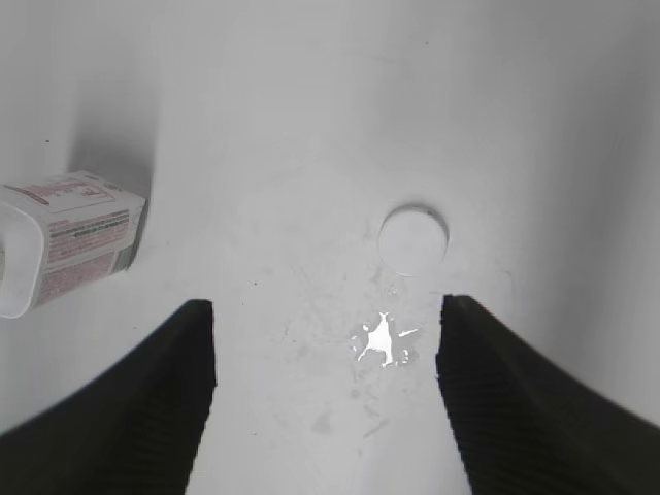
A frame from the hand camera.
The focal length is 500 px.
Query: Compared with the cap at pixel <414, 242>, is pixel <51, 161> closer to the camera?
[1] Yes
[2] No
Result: [2] No
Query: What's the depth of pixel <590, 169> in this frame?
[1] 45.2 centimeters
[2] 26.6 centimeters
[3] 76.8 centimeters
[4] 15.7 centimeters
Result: [2] 26.6 centimeters
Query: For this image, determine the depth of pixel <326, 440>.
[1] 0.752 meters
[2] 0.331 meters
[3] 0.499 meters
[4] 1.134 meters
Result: [2] 0.331 meters
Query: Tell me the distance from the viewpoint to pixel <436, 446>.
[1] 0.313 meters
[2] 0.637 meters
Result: [1] 0.313 meters
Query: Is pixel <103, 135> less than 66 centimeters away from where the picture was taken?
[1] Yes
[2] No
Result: [1] Yes
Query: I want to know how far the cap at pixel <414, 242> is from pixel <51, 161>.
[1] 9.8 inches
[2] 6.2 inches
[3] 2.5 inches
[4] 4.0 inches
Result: [1] 9.8 inches
